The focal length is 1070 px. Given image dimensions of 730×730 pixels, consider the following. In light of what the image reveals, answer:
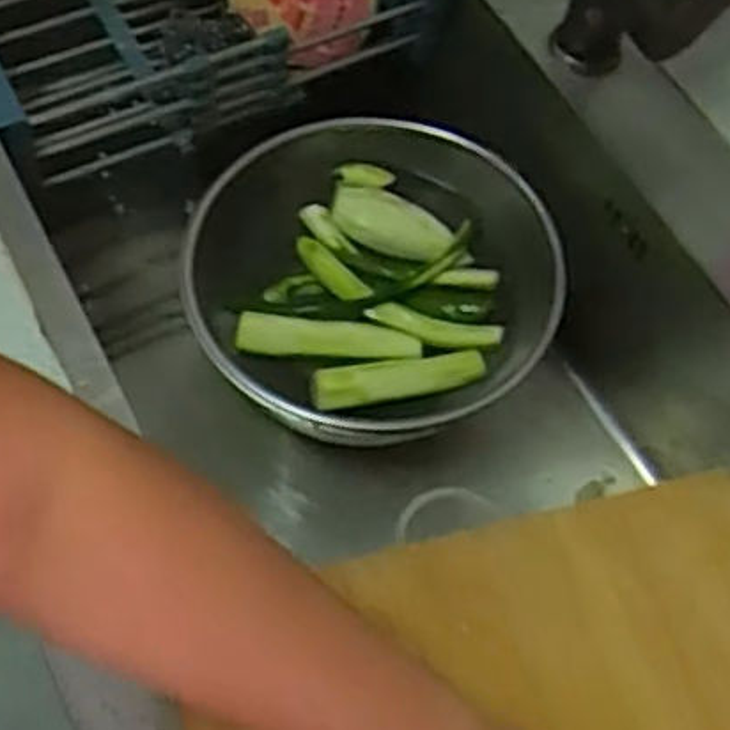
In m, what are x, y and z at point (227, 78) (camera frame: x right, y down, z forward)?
(-0.099, -0.206, 0.762)

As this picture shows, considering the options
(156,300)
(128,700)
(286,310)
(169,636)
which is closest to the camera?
(169,636)

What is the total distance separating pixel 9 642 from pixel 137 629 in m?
0.944

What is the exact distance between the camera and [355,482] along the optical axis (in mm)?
792

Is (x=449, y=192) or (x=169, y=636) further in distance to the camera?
(x=449, y=192)

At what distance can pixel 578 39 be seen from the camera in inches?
28.62

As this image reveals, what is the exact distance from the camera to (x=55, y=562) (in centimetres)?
33.6

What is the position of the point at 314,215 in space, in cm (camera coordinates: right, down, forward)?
(-3.8, -11.1, 79.4)

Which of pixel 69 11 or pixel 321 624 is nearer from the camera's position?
pixel 321 624

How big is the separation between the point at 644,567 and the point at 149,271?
560 millimetres

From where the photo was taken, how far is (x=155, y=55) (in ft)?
2.674

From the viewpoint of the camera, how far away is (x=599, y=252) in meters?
0.759

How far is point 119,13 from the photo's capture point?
2.718 feet

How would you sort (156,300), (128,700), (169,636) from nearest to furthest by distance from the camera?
(169,636)
(128,700)
(156,300)

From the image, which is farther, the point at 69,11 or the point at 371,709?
the point at 69,11

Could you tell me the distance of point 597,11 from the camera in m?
0.706

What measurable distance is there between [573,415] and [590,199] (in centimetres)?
16.6

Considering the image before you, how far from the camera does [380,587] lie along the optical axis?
1.727ft

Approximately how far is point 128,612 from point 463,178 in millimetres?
520

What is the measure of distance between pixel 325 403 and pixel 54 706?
716 mm

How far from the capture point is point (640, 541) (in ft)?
1.823

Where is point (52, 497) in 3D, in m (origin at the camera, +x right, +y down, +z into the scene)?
(-0.095, 0.040, 0.320)

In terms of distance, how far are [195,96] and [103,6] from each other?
0.135m
